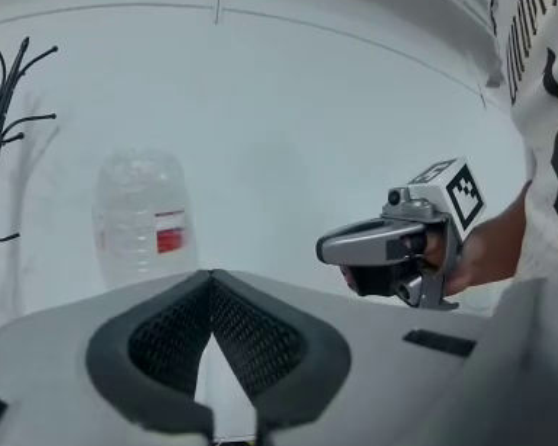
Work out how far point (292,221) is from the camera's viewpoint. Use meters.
0.88 m.
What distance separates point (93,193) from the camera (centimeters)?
60 cm.
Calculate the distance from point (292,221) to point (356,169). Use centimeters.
39 cm.
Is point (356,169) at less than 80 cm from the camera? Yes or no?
No.
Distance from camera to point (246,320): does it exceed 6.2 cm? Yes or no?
Yes.
